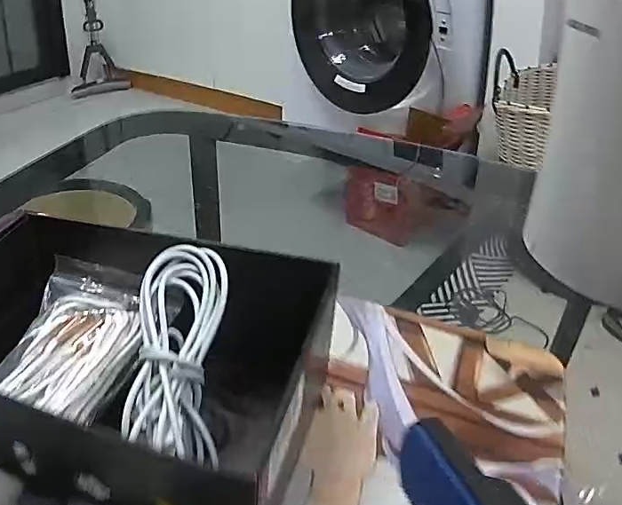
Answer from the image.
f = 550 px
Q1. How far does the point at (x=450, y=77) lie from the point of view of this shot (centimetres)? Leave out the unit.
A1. 129.0

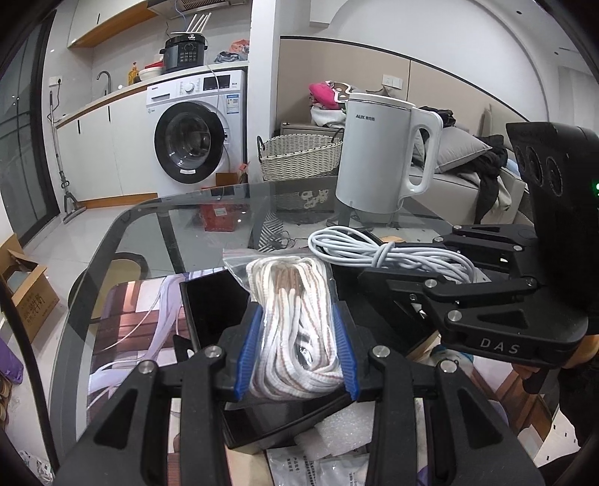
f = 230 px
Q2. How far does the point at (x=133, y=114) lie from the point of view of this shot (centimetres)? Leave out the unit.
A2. 101.0

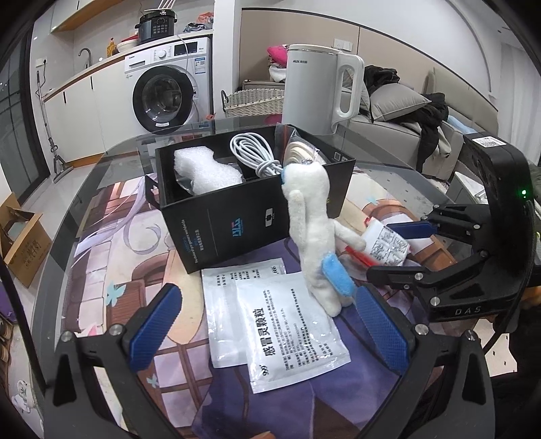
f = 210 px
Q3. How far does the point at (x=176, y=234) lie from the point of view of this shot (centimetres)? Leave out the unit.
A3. 13.7

